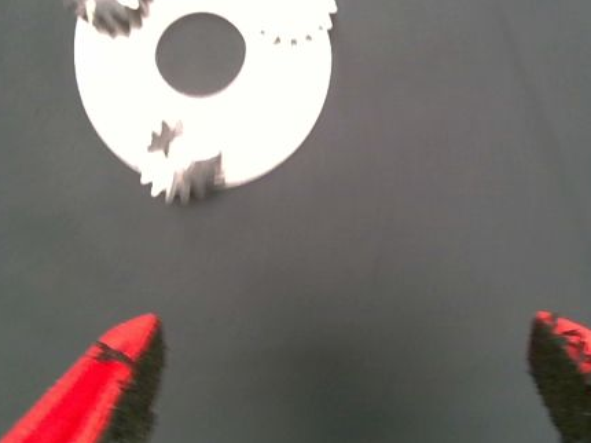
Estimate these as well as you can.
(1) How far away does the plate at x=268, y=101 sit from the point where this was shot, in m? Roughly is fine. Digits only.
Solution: 0.28
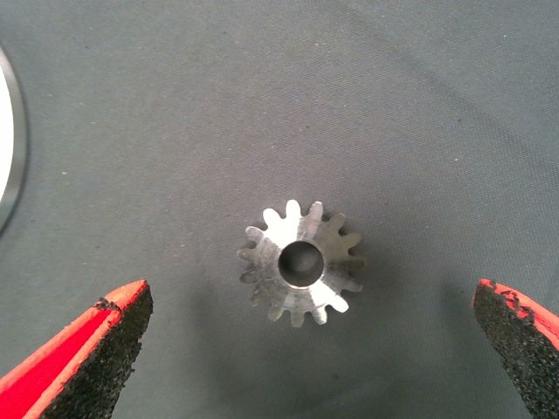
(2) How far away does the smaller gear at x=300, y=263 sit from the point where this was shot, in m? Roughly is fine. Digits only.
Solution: 0.12
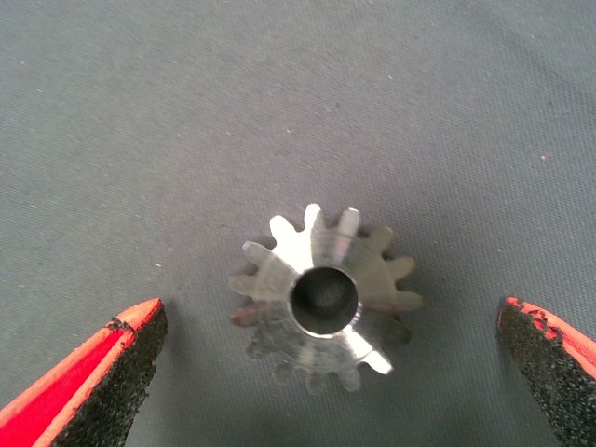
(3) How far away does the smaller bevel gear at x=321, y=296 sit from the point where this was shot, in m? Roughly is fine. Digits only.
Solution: 0.09
